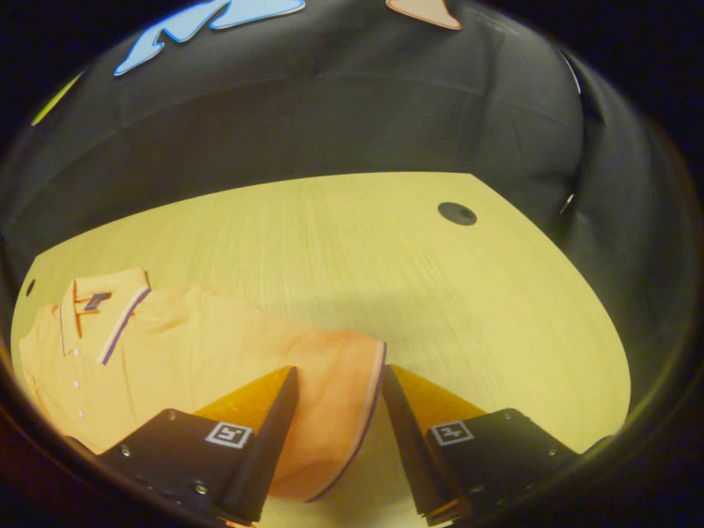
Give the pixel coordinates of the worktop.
<383, 249>
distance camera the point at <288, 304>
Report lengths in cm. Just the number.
17.2
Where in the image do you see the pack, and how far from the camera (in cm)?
not in this picture
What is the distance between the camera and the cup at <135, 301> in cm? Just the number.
not in this picture
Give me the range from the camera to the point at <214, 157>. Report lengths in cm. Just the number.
27.8
